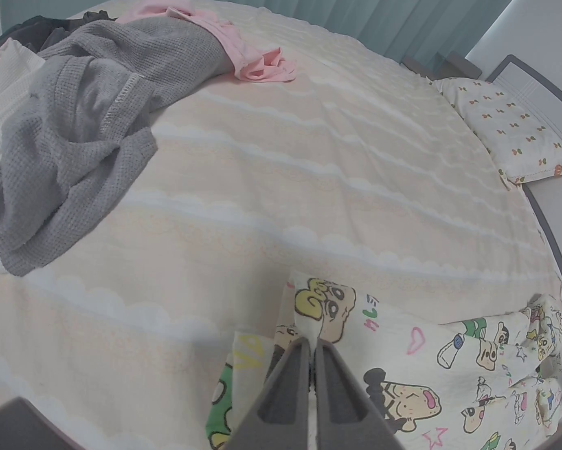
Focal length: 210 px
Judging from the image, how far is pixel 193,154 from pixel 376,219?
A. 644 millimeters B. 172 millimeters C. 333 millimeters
B. 172 millimeters
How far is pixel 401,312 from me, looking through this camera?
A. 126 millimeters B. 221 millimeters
A. 126 millimeters
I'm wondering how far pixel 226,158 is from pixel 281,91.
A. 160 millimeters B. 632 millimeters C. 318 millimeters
A. 160 millimeters
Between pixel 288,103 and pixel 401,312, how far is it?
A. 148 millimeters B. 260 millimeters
B. 260 millimeters
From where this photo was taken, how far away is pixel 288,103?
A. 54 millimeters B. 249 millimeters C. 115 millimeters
B. 249 millimeters
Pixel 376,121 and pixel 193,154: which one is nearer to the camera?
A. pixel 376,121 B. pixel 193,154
B. pixel 193,154
